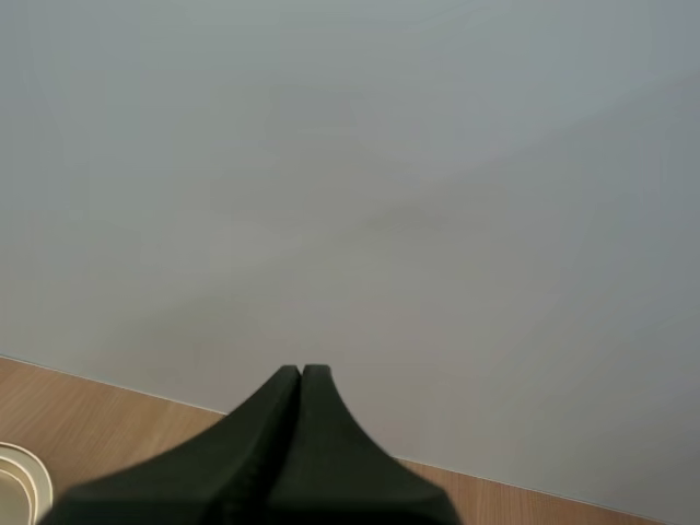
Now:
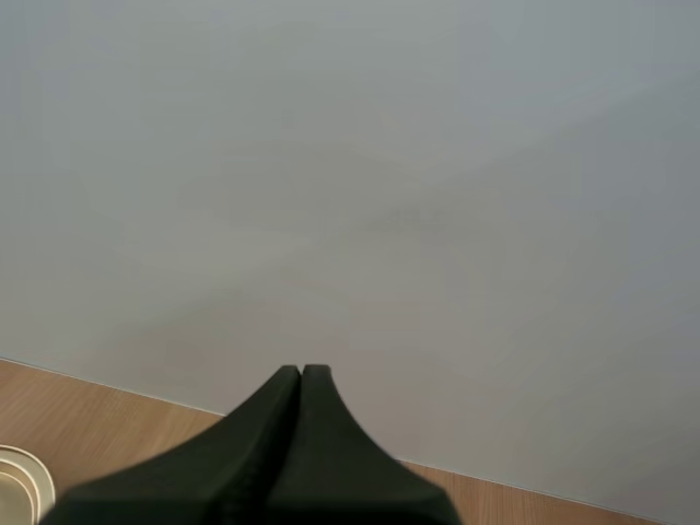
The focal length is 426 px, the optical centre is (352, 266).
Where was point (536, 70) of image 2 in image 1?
[537, 68]
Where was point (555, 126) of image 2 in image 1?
[555, 124]
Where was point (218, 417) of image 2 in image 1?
[218, 415]
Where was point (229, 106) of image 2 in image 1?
[227, 103]
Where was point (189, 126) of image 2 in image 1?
[187, 123]
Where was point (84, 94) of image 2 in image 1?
[82, 90]
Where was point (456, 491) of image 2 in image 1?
[454, 490]
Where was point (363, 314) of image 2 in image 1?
[362, 312]
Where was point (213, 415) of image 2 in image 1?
[213, 413]
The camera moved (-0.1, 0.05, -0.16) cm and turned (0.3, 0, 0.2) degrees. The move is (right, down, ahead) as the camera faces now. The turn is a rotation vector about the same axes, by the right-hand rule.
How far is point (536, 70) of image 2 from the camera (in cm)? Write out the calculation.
In image 1: (537, 68)
Lens distortion: small
Without the rotation = (537, 68) rotated by (-0.3, 0, -0.2) degrees = (536, 70)
Disparity in x = 536 - 536 = 0 px, too small to triangulate
Estimated depth ≈ 22.9 cm
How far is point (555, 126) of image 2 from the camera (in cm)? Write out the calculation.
In image 1: (555, 124)
Lens distortion: small
Without the rotation = (555, 124) rotated by (-0.3, 0, -0.2) degrees = (554, 126)
Disparity in x = 554 - 555 = -1 px, too small to triangulate
Estimated depth ≈ 24.3 cm
